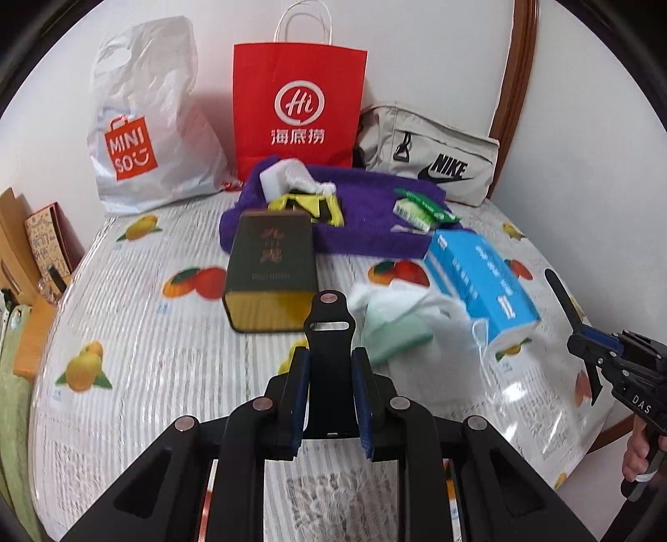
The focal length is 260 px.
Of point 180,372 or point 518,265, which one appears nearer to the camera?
point 180,372

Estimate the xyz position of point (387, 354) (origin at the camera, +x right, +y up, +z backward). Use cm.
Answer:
(5.3, -6.0, -22.6)

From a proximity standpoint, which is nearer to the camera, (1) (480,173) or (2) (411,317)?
(2) (411,317)

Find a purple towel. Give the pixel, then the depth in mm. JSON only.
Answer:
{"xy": [367, 217], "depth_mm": 390}

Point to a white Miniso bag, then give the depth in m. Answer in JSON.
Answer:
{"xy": [142, 125], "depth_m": 0.228}

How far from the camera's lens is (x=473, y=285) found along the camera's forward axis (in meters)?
0.243

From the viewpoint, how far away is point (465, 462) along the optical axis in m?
0.056

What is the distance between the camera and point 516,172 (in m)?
0.561

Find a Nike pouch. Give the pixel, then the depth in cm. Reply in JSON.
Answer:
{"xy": [434, 154], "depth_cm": 43.1}

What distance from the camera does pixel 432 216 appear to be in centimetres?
37.0

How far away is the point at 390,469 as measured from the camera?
0.534 feet

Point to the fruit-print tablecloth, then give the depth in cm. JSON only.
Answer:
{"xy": [146, 355], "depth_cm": 19.9}

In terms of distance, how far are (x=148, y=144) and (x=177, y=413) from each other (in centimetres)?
34.9

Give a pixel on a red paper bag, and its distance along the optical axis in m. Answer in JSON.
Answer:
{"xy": [298, 109], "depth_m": 0.358}

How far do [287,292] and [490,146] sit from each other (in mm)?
599

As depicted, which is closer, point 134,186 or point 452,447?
point 452,447

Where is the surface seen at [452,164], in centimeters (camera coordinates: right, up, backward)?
(25.6, 26.1, -44.4)

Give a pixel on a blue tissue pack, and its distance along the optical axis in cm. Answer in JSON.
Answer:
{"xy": [480, 275], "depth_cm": 24.8}

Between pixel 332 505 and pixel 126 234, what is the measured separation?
44.2cm

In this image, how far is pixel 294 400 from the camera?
3.28 inches

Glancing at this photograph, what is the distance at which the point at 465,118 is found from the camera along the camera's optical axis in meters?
0.531

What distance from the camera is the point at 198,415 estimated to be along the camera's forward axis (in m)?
0.173

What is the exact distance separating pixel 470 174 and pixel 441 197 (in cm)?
11.8
